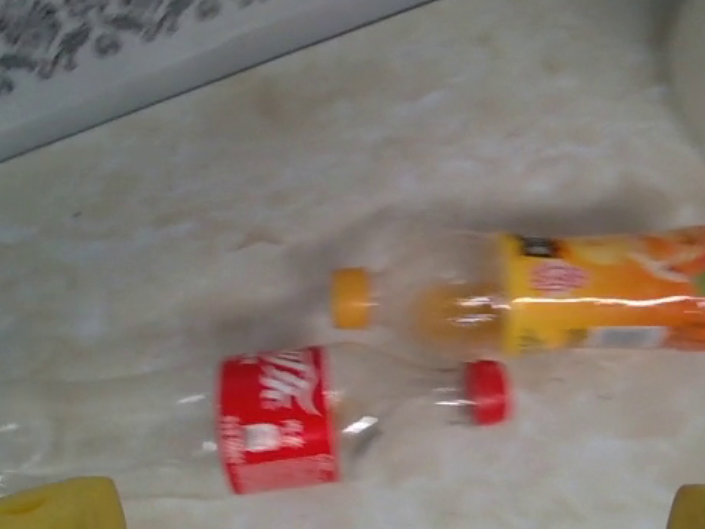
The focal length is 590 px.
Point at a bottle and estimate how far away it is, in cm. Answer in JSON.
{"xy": [289, 418], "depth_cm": 23.8}
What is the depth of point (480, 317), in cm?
27.9
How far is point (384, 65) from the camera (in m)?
0.384
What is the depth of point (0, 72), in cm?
30.7
